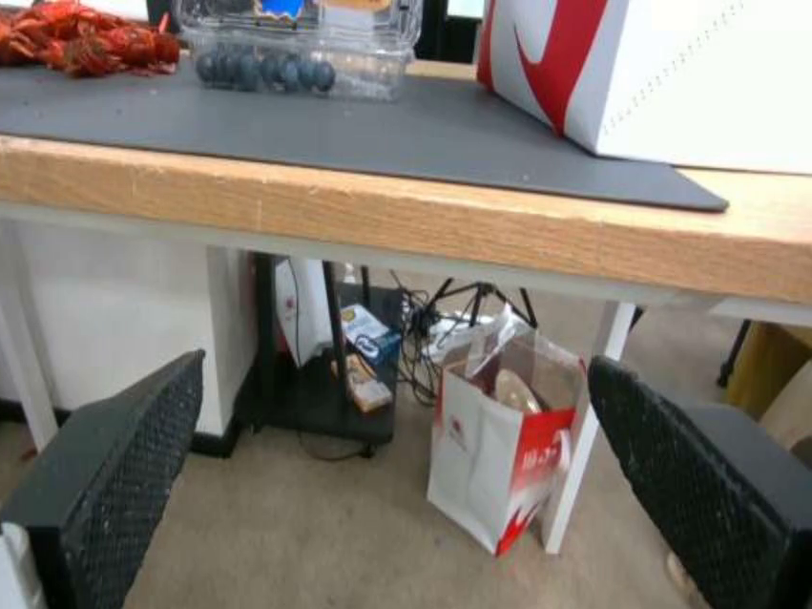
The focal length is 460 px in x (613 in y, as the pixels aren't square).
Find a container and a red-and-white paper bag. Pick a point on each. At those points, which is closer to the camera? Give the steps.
Container: pixel (340, 49), depth ≈ 38.2 cm
Red-and-white paper bag: pixel (679, 82), depth ≈ 27.7 cm
Compare the depths: 27.7 < 38.2
Closer to the camera: red-and-white paper bag
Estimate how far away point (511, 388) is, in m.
1.068
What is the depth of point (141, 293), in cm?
106.5
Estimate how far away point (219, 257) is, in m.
1.080
